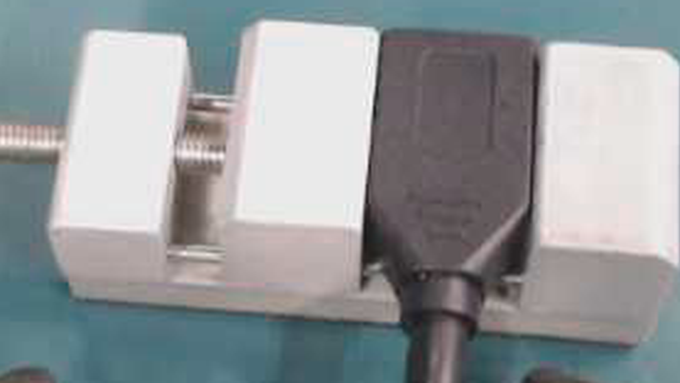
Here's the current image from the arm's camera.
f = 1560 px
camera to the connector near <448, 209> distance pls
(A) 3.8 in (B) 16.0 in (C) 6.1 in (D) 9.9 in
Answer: (C)
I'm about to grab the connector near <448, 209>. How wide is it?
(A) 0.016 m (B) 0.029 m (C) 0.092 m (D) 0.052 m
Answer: (A)
